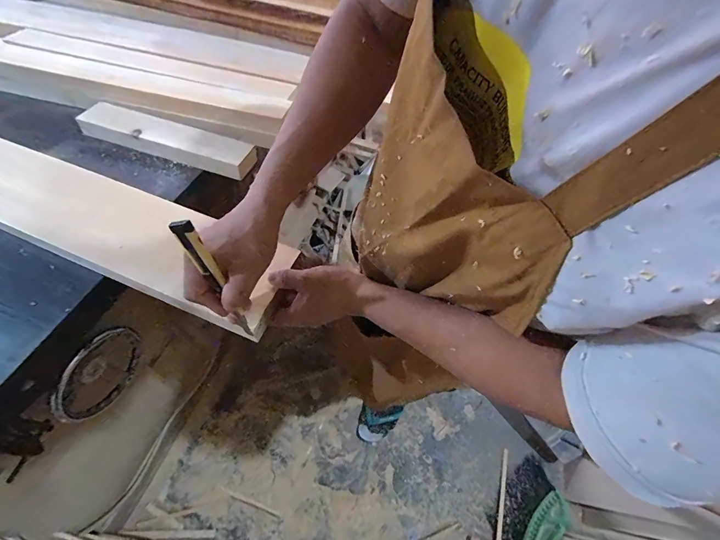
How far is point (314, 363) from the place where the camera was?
1.284 m

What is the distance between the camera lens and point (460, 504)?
1063mm

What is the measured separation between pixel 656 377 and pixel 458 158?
0.170 meters

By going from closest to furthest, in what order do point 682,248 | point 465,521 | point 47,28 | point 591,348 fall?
point 682,248 → point 591,348 → point 47,28 → point 465,521

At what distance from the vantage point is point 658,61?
0.129 metres

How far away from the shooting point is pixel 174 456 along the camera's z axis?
1070 millimetres

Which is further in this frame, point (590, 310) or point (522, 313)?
point (522, 313)

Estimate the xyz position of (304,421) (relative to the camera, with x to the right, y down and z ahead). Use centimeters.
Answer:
(-19.0, 51.8, 117.7)

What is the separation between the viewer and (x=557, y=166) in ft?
0.550

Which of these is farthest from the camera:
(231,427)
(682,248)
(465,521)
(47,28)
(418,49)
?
(231,427)

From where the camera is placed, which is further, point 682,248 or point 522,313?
point 522,313

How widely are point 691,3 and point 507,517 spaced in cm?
129.9

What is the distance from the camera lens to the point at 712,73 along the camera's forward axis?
0.118m

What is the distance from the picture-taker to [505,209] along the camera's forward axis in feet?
0.655

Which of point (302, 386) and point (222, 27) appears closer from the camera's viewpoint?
point (222, 27)

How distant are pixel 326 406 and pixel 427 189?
1114mm

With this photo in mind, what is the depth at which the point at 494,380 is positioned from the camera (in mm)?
323

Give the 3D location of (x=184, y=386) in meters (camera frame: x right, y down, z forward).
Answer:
(-0.513, 0.341, 1.008)

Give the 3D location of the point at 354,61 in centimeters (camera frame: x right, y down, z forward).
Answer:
(-0.5, -21.4, 35.3)

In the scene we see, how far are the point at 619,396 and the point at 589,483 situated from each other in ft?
3.944

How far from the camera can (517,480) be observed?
1117 millimetres

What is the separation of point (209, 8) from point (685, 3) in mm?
955

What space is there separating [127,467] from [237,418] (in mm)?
336
